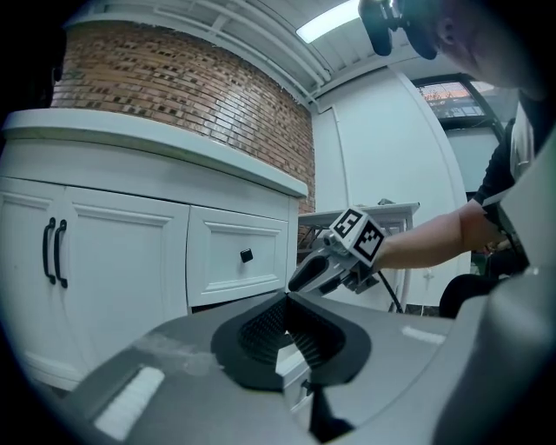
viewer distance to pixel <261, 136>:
93.4 cm
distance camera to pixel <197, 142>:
22.0 cm
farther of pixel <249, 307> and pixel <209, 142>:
pixel <209, 142>
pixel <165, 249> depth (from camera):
20.8 cm
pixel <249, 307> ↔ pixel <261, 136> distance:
115.2 cm
